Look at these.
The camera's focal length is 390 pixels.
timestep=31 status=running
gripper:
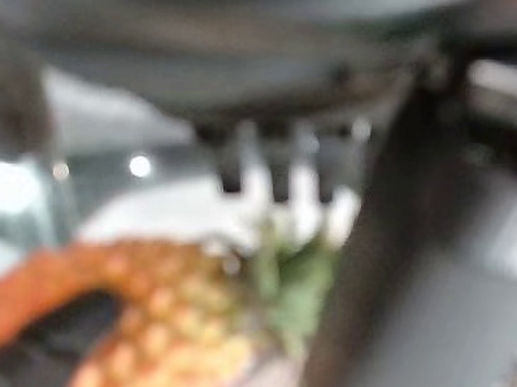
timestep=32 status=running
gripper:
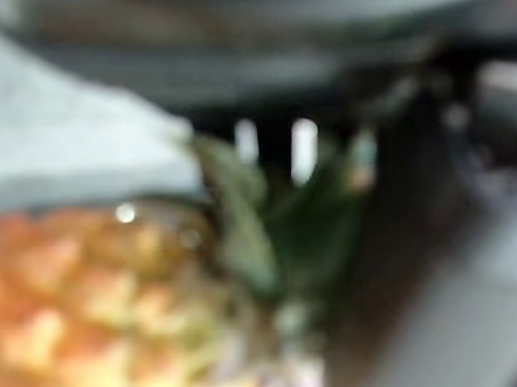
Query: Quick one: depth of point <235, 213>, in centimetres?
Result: around 10.0 cm
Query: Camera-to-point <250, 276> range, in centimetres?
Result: around 9.9 cm
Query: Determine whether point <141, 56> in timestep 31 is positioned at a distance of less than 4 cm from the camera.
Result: no
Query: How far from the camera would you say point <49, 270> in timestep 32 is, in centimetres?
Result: around 9.7 cm
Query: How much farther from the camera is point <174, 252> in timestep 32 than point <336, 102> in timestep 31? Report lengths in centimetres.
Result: 2.8 cm
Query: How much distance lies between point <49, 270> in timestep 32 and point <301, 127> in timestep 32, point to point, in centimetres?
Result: around 6.7 cm
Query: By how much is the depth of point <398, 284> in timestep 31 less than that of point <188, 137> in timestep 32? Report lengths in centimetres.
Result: 3.7 cm
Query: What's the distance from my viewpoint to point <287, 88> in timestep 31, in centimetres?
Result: around 6.9 cm
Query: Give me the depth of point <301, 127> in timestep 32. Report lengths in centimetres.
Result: around 8.1 cm
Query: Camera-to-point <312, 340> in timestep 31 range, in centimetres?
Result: around 8.0 cm
